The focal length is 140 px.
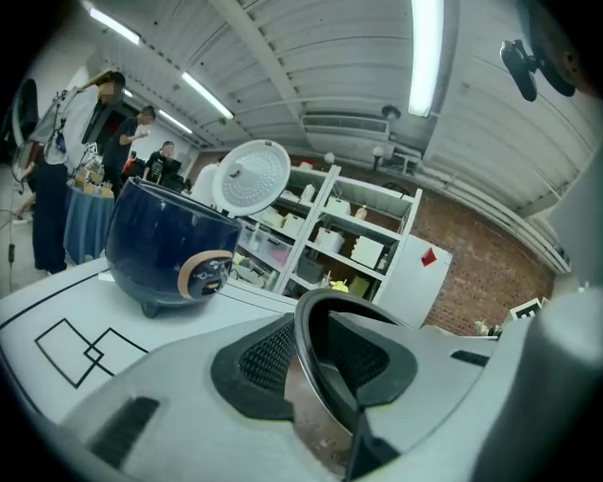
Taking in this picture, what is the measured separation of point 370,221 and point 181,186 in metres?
4.20

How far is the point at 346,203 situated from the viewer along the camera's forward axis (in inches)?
59.11

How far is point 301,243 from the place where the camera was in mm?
1603

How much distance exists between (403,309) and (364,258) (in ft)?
2.07

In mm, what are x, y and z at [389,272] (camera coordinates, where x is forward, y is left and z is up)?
(1188, -812, -298)

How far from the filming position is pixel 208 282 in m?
0.23

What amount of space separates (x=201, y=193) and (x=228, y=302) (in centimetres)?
198.2

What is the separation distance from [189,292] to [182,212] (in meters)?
0.13

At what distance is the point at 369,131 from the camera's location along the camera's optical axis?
1.43 m

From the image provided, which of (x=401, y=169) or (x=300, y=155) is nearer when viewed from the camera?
(x=401, y=169)

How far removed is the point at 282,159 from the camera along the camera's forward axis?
0.39m

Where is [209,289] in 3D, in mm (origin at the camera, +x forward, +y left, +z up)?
(239, 174, -90)

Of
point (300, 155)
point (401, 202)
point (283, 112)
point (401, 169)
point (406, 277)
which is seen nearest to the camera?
point (406, 277)

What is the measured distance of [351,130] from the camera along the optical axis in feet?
5.10

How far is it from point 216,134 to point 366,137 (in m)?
4.54

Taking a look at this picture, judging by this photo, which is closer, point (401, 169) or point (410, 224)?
point (410, 224)

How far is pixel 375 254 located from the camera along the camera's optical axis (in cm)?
129.4

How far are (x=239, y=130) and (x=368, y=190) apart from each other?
3652 millimetres

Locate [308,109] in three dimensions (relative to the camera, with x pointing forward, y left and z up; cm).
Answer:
(178.1, -8.0, 206.1)

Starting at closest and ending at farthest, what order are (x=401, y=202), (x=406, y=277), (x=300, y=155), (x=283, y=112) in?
(x=406, y=277) < (x=401, y=202) < (x=283, y=112) < (x=300, y=155)

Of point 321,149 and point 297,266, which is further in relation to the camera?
point 321,149

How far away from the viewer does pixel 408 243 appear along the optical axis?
118.7cm

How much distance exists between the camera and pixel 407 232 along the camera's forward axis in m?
1.17
